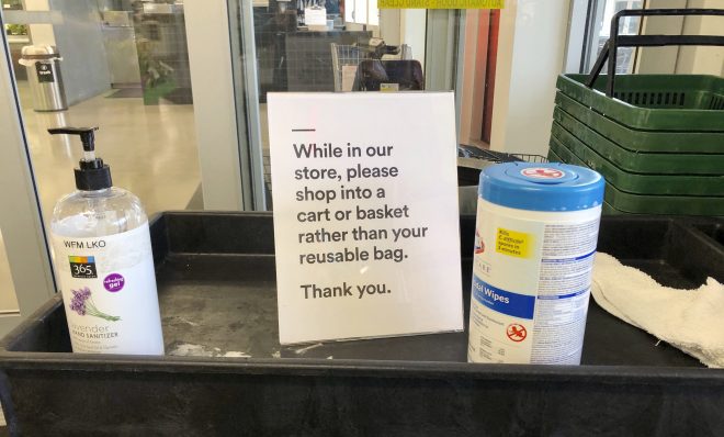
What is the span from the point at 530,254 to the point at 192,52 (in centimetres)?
143

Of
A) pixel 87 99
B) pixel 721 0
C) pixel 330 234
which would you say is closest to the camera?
pixel 330 234

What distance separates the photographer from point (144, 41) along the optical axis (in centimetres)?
207

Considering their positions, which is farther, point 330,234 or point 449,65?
point 449,65

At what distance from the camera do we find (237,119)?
1.79 metres

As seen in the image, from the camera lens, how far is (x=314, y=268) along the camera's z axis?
2.42ft

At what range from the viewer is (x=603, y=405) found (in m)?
0.53

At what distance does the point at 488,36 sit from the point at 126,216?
4183 millimetres

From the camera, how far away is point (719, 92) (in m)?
1.13

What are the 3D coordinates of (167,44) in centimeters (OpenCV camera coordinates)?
(-69, -62, 201)

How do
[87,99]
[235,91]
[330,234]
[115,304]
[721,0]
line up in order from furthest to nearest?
[87,99] > [235,91] > [721,0] > [330,234] > [115,304]

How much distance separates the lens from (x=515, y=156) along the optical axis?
1545 millimetres

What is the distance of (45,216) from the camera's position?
6.63ft

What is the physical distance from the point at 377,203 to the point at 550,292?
0.26 m

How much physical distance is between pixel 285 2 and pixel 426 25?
1.60ft

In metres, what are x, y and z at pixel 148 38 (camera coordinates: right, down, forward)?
(-0.77, -0.65, 2.05)

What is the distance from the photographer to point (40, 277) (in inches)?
79.0

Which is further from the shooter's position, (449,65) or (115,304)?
(449,65)

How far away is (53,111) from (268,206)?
1.16 meters

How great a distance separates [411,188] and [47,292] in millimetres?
1787

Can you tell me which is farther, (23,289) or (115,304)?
(23,289)

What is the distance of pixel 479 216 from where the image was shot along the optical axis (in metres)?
0.58

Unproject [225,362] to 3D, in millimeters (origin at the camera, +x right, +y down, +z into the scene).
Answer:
(-131, 138, 539)
